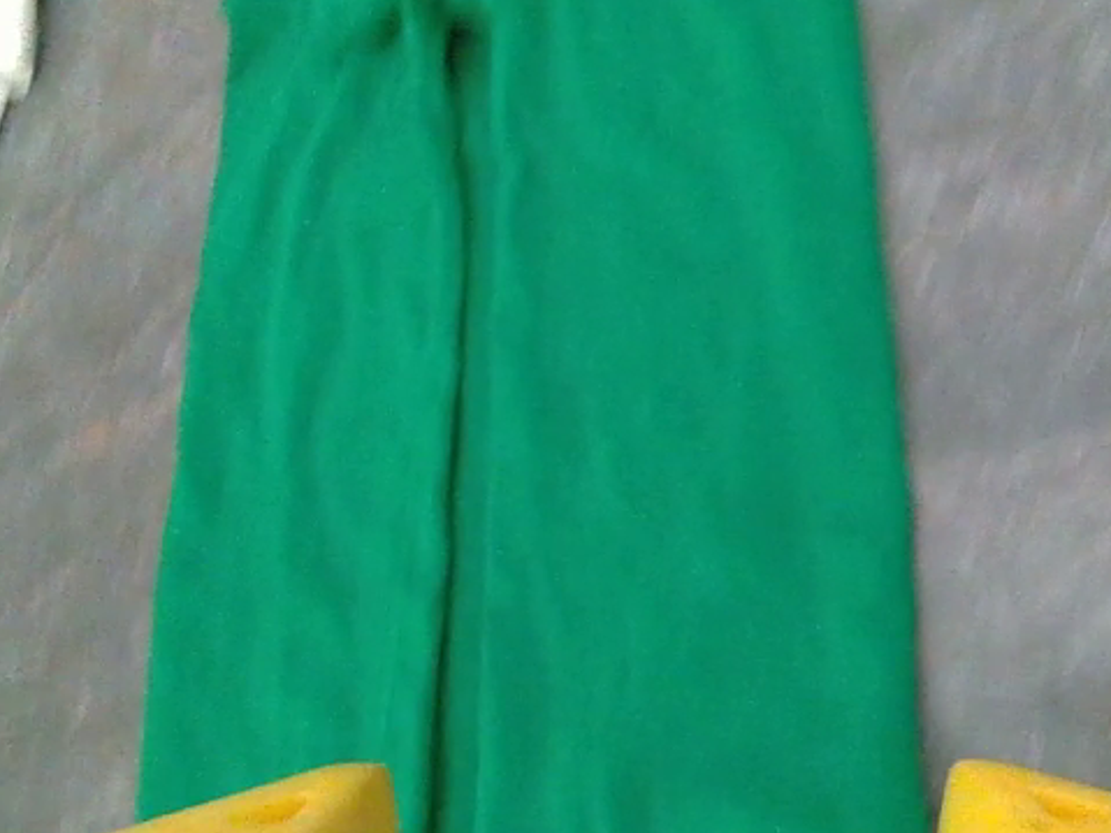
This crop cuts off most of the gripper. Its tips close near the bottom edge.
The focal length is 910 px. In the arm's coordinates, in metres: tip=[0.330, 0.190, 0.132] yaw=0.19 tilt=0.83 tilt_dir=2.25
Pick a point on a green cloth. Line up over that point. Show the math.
Green cloth: pixel (539, 530)
Where the gripper would land: (914, 752)
Gap right in the picture ≈ -0.092 m
Gap up in the picture ≈ 0.055 m
Picture right, in the arm's axes = (cos(yaw), sin(yaw)) = (cos(0.19), sin(0.19)) = (0.982, 0.189)
Picture up, in the arm's axes = (-sin(yaw), cos(yaw)) = (-0.189, 0.982)
Move = gap right × picture right + gap up × picture up = -0.092 × (0.982, 0.189) + 0.055 × (-0.189, 0.982) = (-0.101, 0.037) m
Goal = tip + move = (0.330, 0.190) + (-0.101, 0.037) = (0.229, 0.227) m
Distance to move = √((-0.101)² + 0.037²) = 0.108 m
Lined up before the move (within 0.02 m)? 0.108 ≥ 0.02, so no
